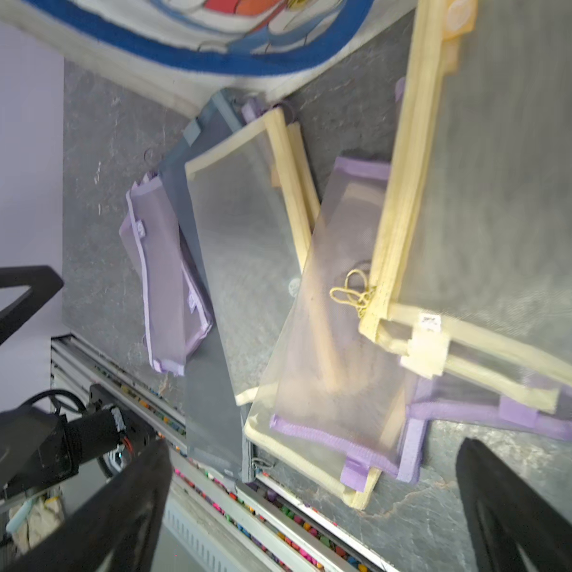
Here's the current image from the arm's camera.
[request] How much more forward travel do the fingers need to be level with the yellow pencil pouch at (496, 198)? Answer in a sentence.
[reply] For the fingertips to be even with the yellow pencil pouch at (496, 198), the arm must advance 11.4 centimeters.
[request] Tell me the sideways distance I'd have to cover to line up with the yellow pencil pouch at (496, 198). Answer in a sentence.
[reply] The left/right displacement of the yellow pencil pouch at (496, 198) relative to the tool tip is 10.0 centimeters right.
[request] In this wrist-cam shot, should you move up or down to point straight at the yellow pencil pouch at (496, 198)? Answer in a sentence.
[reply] Judging by the wrist camera, the tool tip reaches alignment with the yellow pencil pouch at (496, 198) by moving up.
